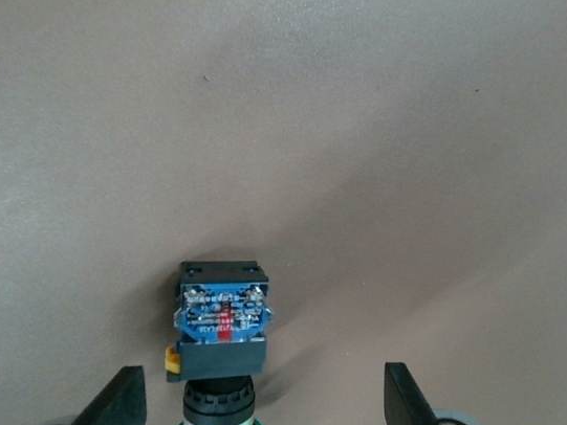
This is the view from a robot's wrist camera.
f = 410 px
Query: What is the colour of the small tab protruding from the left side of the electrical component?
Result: Yellow
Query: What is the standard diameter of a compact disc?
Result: A standard compact disc is 120 millimetres in diameter.
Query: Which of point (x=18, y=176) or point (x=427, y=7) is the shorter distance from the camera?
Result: Point (x=18, y=176).
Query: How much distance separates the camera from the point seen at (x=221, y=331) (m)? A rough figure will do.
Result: 0.15 meters.
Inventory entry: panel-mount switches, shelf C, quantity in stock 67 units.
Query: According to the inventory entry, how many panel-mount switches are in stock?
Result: 67 units
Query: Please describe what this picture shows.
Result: A small electrical component with a dark body and a blue section rests on a plain beige surface, with two dark gripper fingers visible at the bottom edge.
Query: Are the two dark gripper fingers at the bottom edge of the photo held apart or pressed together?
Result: Held apart
